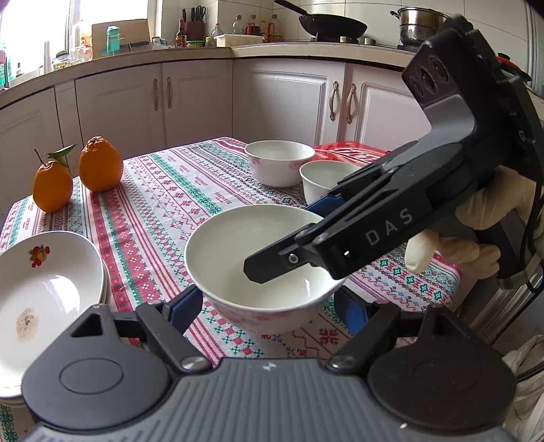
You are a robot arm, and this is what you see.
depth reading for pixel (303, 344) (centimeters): 18
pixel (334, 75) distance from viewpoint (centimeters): 73
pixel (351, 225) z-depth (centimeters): 9
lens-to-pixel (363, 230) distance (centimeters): 9
